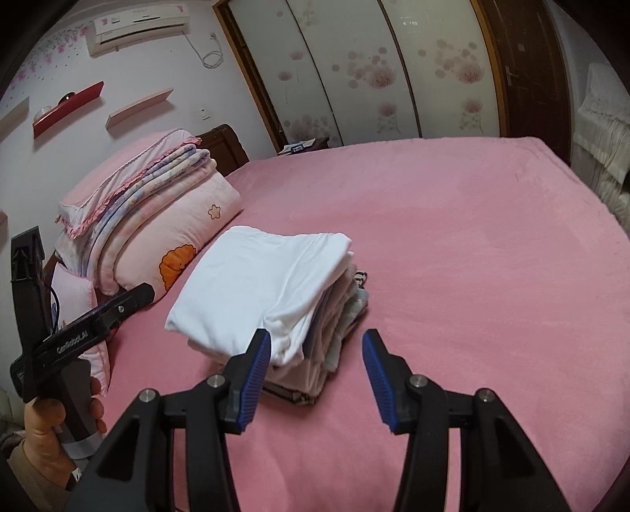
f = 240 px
Operator: How far into the scene is pixel <316, 152>, counting from the camera in cm?
Robot: 142.4
Operator: Not the pixel distance, the real one: how far is pixel <397, 442> from pixel <218, 226> in cm?
Robot: 92.7
Operator: What's the 3D distance pixel <446, 188> to pixel <316, 152> in cm?
Robot: 100.5
